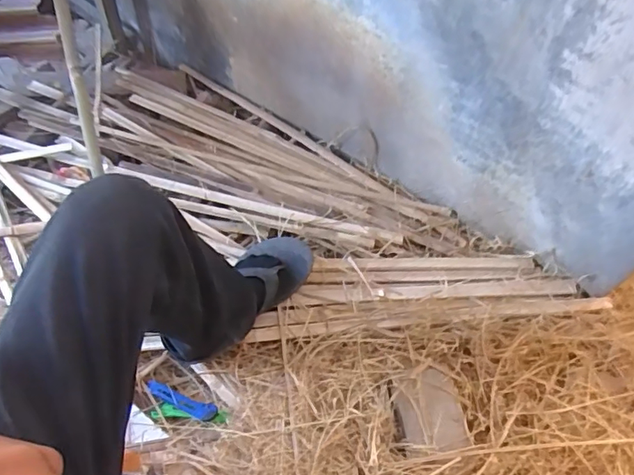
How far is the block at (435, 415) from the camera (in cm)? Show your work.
Opposite edges: (418, 367), (436, 451)
Actual span ≈ 14.0 cm
Span in the image = √((436 − 418)² + (451 − 367)²) = 86 px
Focal length ≈ 510 px
Depth = focal length × actual span / span in the image = 510 × 14.0 / 86 = 83.0 cm
